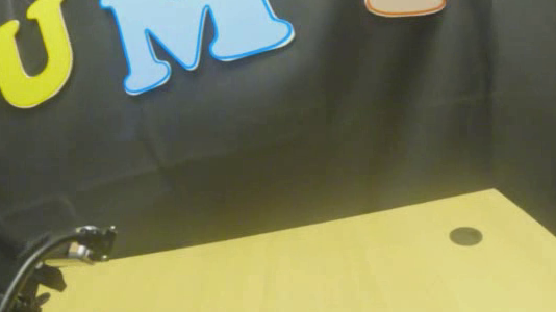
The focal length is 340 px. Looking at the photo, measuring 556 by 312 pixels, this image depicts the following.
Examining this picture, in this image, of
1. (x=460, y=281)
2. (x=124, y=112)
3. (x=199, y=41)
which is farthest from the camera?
(x=124, y=112)

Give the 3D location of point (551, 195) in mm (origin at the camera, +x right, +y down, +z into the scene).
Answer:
(550, 50, 507)

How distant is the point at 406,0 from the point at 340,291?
52.3 cm

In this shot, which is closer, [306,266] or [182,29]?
[306,266]

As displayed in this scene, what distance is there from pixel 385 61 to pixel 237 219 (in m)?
0.438

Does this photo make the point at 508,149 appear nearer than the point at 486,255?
No

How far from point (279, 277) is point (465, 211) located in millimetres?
344

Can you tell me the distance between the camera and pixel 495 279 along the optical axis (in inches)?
13.03

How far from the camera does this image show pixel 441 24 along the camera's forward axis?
476mm

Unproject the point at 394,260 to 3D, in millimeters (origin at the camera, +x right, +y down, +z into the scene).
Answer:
(167, 163, 434)

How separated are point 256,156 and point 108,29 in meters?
0.450

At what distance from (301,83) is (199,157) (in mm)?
249

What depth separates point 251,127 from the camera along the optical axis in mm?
596

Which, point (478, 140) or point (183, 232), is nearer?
point (478, 140)

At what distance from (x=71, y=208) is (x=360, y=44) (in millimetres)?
759

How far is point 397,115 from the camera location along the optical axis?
543 millimetres

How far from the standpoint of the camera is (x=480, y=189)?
1.824ft

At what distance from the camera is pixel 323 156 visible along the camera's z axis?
587mm

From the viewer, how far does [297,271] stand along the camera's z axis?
0.466 m

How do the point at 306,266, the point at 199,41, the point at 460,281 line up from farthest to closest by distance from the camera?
1. the point at 199,41
2. the point at 306,266
3. the point at 460,281

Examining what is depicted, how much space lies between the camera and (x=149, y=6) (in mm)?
571

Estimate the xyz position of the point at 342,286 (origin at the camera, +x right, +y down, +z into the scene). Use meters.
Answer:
(0.087, 0.195, 0.408)

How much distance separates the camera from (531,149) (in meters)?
0.496
